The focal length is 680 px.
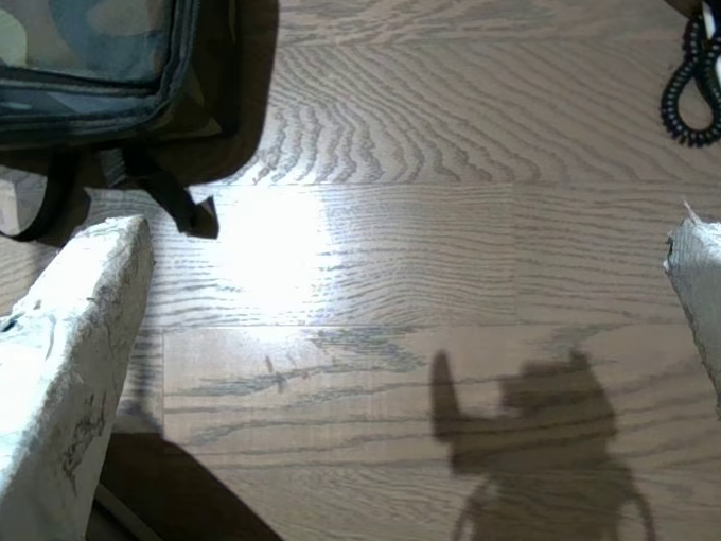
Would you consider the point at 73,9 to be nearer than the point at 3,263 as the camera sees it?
Yes

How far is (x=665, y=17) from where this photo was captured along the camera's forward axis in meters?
0.64

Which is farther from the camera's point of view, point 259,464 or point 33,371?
point 259,464

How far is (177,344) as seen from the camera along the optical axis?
0.64 meters

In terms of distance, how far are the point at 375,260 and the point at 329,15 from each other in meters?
0.24

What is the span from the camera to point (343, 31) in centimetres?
64.9

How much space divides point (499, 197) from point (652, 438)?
0.26m

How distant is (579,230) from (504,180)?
3.28 inches

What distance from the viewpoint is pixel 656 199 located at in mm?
633

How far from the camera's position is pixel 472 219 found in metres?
0.64

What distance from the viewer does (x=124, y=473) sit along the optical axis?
0.63m

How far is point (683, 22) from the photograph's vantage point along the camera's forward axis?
64.1 cm

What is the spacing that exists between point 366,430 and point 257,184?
25.1cm

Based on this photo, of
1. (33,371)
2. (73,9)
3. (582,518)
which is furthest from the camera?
(582,518)

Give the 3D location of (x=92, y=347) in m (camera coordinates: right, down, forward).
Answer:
(-0.034, 0.010, 0.085)

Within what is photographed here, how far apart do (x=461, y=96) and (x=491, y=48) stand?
53mm

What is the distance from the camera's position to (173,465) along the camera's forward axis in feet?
2.08

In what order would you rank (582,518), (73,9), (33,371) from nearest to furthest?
(33,371), (73,9), (582,518)

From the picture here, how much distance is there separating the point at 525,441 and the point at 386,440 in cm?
12.8

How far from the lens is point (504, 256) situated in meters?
0.64

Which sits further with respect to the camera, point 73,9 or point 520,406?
point 520,406

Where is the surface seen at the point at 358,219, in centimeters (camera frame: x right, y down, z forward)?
(-0.2, -4.8, 64.0)

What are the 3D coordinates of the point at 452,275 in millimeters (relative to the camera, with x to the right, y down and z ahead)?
(85, 4, 635)
